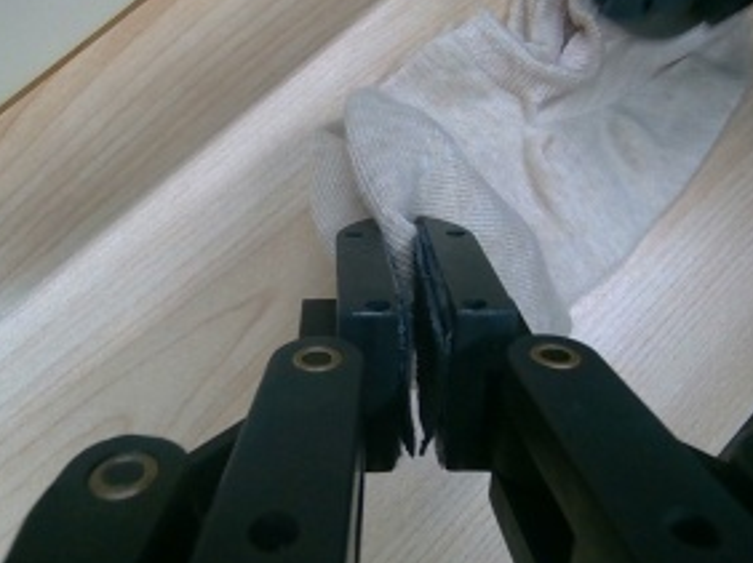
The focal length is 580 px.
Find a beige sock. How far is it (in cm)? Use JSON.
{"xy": [551, 132], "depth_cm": 17.2}
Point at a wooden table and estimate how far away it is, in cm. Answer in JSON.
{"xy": [62, 289], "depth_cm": 15.4}
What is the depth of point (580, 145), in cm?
17.2
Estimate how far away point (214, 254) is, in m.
0.16
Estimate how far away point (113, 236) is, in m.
0.16
